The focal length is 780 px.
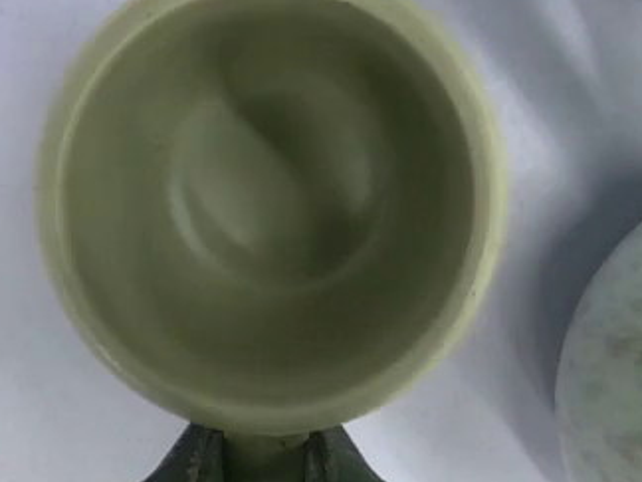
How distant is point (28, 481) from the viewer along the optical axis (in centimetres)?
16.0

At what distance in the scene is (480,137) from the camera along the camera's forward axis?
11.4 centimetres

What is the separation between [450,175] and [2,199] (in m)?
0.092

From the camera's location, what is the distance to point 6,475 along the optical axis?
159 mm

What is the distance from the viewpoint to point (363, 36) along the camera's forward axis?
0.117 m

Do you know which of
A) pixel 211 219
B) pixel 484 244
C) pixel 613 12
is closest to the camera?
pixel 484 244

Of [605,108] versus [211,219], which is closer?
[211,219]

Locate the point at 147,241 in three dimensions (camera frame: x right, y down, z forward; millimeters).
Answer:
(-29, 0, 127)

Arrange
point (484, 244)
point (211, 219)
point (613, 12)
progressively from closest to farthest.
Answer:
point (484, 244)
point (211, 219)
point (613, 12)

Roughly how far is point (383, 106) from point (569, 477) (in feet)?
0.275

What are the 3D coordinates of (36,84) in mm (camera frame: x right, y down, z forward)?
(-57, -31, 154)

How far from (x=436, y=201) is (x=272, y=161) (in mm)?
30

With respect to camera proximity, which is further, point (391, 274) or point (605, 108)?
point (605, 108)

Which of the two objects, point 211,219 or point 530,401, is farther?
point 530,401

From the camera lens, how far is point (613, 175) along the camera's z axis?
7.03 inches

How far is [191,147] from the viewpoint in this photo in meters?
0.130

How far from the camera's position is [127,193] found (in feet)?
0.405

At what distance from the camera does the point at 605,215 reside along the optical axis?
0.179 metres

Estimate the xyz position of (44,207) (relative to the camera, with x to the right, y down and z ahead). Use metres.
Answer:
(-0.040, -0.005, 0.112)

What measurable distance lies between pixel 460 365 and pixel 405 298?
0.061 m

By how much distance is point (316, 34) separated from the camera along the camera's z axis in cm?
11.9

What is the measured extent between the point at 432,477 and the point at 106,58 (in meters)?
0.119

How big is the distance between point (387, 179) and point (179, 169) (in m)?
0.035
